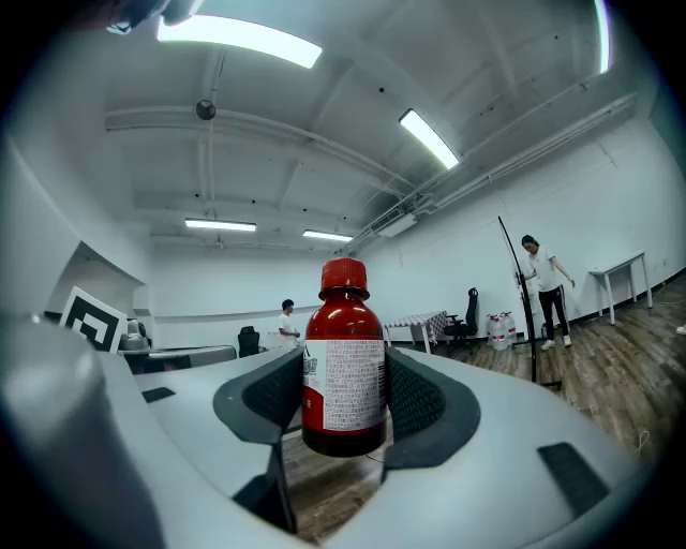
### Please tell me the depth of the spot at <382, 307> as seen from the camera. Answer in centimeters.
Measured from the camera, the spot at <382, 307> is 508.1 centimeters away.

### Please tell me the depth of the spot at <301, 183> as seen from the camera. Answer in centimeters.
Measured from the camera, the spot at <301, 183> is 299.5 centimeters away.

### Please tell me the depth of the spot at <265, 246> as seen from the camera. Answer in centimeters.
Measured from the camera, the spot at <265, 246> is 424.2 centimeters away.

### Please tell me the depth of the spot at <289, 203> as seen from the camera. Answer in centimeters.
Measured from the camera, the spot at <289, 203> is 346.0 centimeters away.

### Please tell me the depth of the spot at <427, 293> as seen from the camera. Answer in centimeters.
Measured from the camera, the spot at <427, 293> is 389.9 centimeters away.

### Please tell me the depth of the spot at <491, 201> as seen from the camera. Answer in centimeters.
Measured from the camera, the spot at <491, 201> is 261.0 centimeters away.

